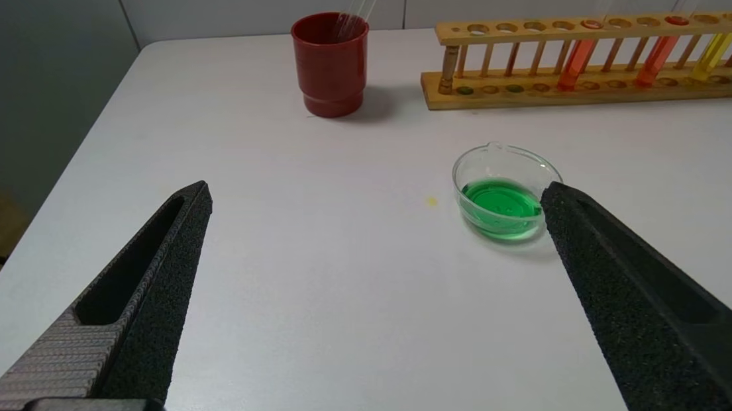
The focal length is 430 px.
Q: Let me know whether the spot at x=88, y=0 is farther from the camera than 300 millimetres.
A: Yep
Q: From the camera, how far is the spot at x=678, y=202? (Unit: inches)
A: The spot at x=678, y=202 appears at a camera distance of 15.6 inches.
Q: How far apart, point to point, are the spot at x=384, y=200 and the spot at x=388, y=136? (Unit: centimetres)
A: The distance separating the spot at x=384, y=200 and the spot at x=388, y=136 is roughly 9.7 centimetres.
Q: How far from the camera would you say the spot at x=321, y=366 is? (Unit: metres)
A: The range from the camera to the spot at x=321, y=366 is 0.287 metres.
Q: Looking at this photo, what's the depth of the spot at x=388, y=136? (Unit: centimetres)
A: The distance from the camera to the spot at x=388, y=136 is 46.6 centimetres.
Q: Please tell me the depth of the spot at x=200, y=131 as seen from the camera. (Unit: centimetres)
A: From the viewpoint of this photo, the spot at x=200, y=131 is 47.2 centimetres away.
